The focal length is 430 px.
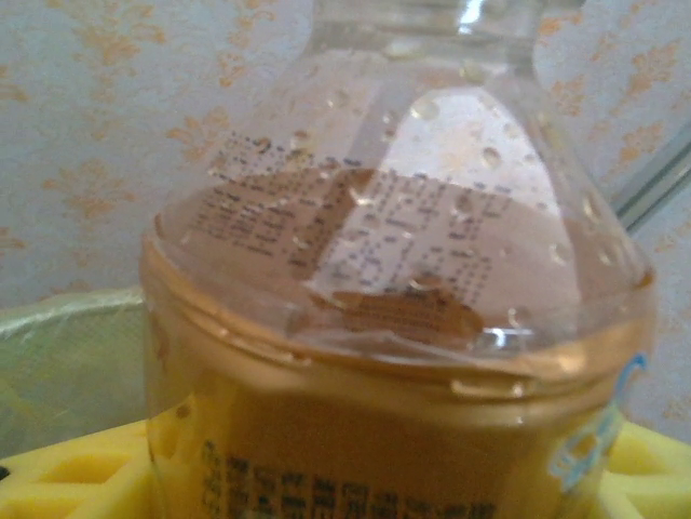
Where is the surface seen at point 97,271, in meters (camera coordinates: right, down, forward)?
(-0.211, 0.010, 0.366)

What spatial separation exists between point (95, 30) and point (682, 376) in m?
0.627

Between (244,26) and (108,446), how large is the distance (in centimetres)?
26.5

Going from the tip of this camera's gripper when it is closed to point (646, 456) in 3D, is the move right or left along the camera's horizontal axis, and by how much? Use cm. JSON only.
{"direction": "right", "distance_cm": 4.6}

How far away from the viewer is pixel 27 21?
0.232m

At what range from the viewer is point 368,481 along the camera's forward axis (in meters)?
0.041

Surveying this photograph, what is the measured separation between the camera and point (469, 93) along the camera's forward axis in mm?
248

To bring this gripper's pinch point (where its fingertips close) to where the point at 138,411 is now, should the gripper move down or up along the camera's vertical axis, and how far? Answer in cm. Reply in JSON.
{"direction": "down", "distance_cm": 4.9}

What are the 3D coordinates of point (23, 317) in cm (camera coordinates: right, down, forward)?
(-12.3, 2.2, 16.4)

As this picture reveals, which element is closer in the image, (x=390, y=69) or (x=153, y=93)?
(x=390, y=69)

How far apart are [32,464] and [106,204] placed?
298 millimetres

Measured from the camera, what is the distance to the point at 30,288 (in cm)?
35.7

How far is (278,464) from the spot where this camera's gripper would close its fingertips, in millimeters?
54

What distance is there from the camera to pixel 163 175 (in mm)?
322

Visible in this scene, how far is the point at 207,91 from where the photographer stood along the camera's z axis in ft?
0.944

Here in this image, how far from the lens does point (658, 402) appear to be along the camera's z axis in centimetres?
48.5

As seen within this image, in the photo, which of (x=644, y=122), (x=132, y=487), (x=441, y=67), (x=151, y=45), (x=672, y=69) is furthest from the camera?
(x=644, y=122)

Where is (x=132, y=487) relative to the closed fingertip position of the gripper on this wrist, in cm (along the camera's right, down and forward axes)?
(-3.2, -0.1, -3.2)

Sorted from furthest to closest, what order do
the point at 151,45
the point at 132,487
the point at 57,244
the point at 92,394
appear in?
the point at 57,244 > the point at 151,45 > the point at 92,394 > the point at 132,487

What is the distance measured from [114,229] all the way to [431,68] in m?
0.269

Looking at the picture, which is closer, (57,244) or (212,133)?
(212,133)

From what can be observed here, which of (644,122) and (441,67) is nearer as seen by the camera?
(441,67)

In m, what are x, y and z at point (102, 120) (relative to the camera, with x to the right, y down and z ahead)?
(-0.159, -0.093, 0.280)

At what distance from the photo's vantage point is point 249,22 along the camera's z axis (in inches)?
10.46

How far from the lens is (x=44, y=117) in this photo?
0.268 metres

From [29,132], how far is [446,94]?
0.263 m
